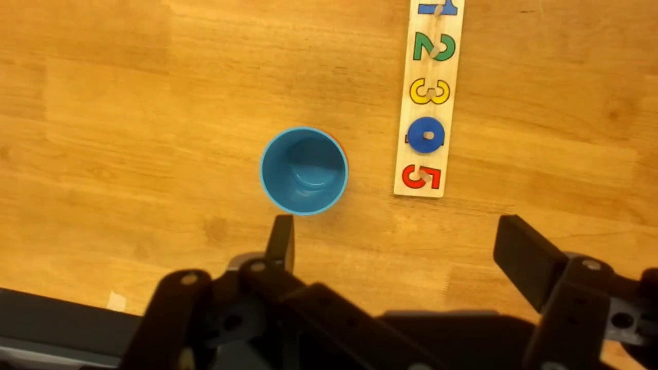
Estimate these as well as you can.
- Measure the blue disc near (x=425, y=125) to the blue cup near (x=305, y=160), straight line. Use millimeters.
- Roughly 136 millimeters.
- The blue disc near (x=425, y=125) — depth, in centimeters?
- Roughly 39.1 centimeters.
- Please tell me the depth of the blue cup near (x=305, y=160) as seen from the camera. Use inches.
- Roughly 16.6 inches.
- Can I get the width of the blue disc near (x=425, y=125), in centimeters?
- Roughly 3.8 centimeters.
